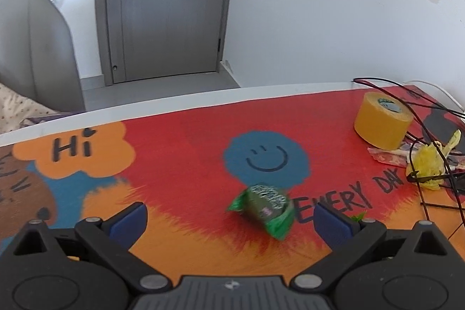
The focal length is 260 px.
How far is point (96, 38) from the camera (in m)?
1.43
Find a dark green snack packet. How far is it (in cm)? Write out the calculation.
Position in the image: (268, 205)
Endpoints: (241, 192), (292, 222)
Apparent size = sqrt((292 - 241)^2 + (222 - 192)^2) = 59 px
True size: about 4.8 cm
Distance = focal length * true size / apparent size = 260 * 4.8 / 59 = 21.2 cm
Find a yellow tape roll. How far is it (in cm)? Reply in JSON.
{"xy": [384, 120], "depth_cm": 29.8}
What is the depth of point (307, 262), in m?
0.19
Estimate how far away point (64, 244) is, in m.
0.08
